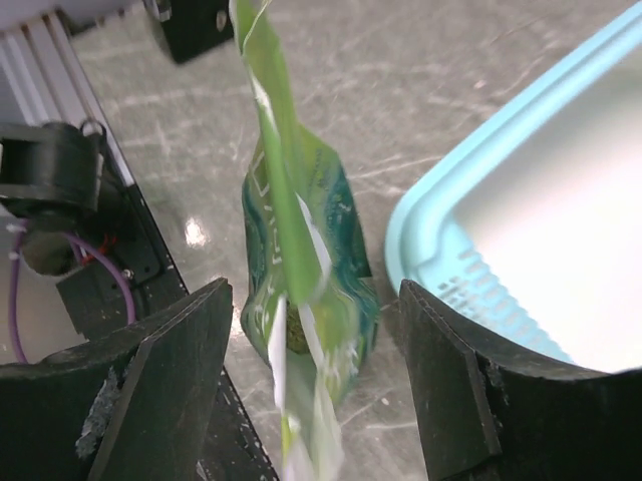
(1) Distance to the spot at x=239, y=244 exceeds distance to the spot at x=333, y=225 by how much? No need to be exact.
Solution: Around 0.16 m.
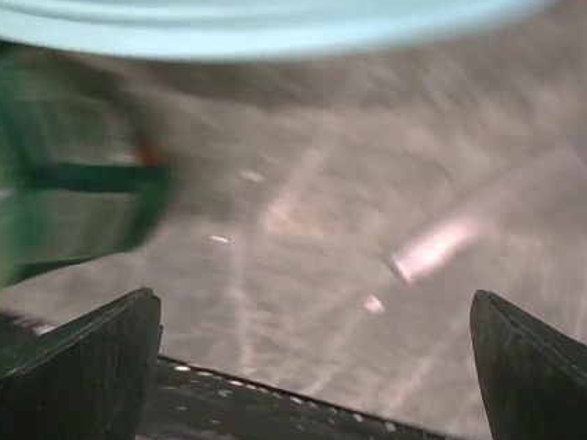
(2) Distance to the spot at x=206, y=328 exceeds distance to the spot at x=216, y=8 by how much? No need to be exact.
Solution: Around 0.15 m.
